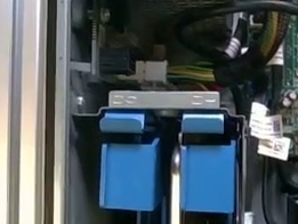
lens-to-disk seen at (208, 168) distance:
17.6 centimetres.
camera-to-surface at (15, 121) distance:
36.2 centimetres.
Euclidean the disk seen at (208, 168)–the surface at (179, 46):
15.1 centimetres.
